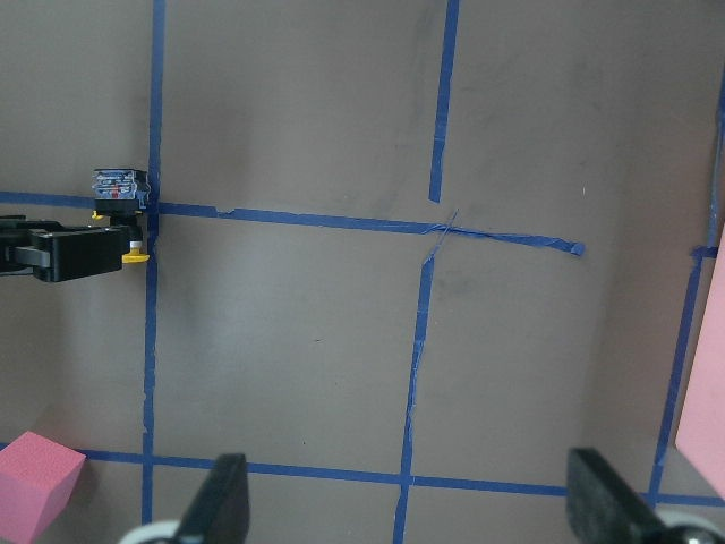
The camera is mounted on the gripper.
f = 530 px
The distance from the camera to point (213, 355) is 0.474 m.
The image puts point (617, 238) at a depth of 0.456 m.
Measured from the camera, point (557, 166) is 0.448 m away.
